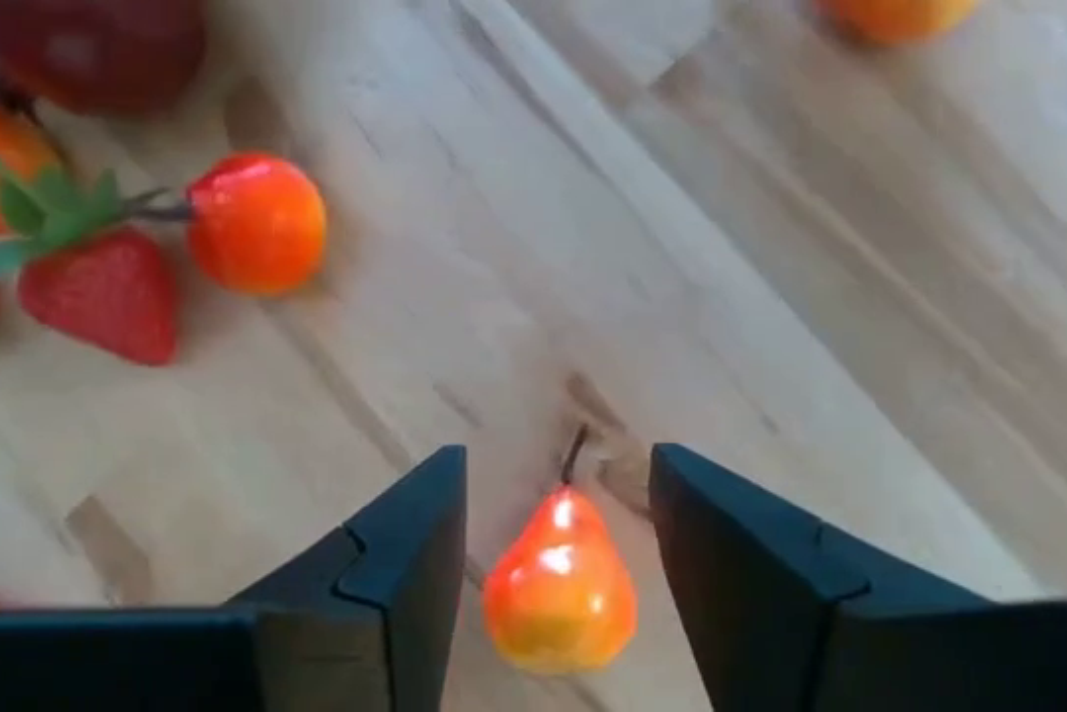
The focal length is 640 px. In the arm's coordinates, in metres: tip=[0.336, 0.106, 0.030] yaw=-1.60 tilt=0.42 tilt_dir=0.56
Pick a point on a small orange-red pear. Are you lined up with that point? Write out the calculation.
Small orange-red pear: at (558, 574)
Where the gripper would land: (593, 437)
Gap right in the image ≈ -0.004 m
Gap up in the image ≈ -0.024 m
Image right, in the arm's axes = (cos(yaw), sin(yaw)) = (cos(-1.60), sin(-1.60)) = (-0.029, -1.000)
Image up, in the arm's axes = (-sin(yaw), cos(yaw)) = (1.000, -0.029)
Move = gap right × image right + gap up × image up = -0.004 × (-0.029, -1.000) + (-0.024) × (1.000, -0.029) = (-0.024, 0.005) m
Target = tip + move = (0.336, 0.106) + (-0.024, 0.005) = (0.312, 0.111) m
Length of the move = √((-0.024)² + 0.005²) = 0.025 m
Lined up (within 0.02 m)? 0.025 ≥ 0.02, so no
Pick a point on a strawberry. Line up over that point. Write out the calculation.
Strawberry: at (99, 293)
Where the gripper would land: (593, 437)
Gap right in the image ≈ -0.106 m
Gap up in the image ≈ 0.032 m
Image right, in the arm's axes = (cos(yaw), sin(yaw)) = (cos(-1.60), sin(-1.60)) = (-0.029, -1.000)
Image up, in the arm's axes = (-sin(yaw), cos(yaw)) = (1.000, -0.029)
Move = gap right × image right + gap up × image up = -0.106 × (-0.029, -1.000) + 0.032 × (1.000, -0.029) = (0.035, 0.105) m
Target = tip + move = (0.336, 0.106) + (0.035, 0.105) = (0.371, 0.211) m
Length of the move = √(0.035² + 0.105²) = 0.111 m
Already lined up (within 0.02 m)? 0.111 ≥ 0.02, so no
